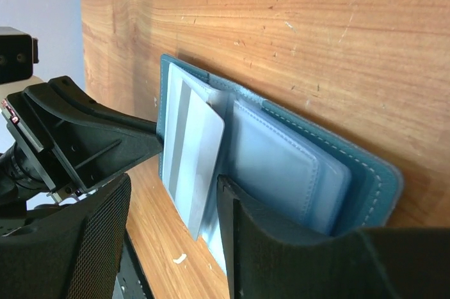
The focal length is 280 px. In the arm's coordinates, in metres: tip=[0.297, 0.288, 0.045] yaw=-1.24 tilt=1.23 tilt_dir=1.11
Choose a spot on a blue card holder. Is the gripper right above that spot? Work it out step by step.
Blue card holder: pixel (374, 188)
Where the gripper would land: (197, 177)
Error right in the picture ≈ 0.090 m
Error up in the picture ≈ 0.016 m (as if seen from straight overhead; perspective puts the point's pixel below the landing spot)
Picture right, in the arm's axes = (cos(yaw), sin(yaw)) = (cos(-1.24), sin(-1.24)) = (0.325, -0.946)
Picture up, in the arm's axes = (-sin(yaw), cos(yaw)) = (0.946, 0.325)
Move = error right × picture right + error up × picture up = 0.090 × (0.325, -0.946) + 0.016 × (0.946, 0.325) = (0.044, -0.080) m
Target = tip + move = (0.297, 0.288) + (0.044, -0.080) = (0.341, 0.208) m
Distance to move = √(0.044² + (-0.080)²) = 0.091 m
Lined up (within 0.02 m)? 0.091 ≥ 0.02, so no
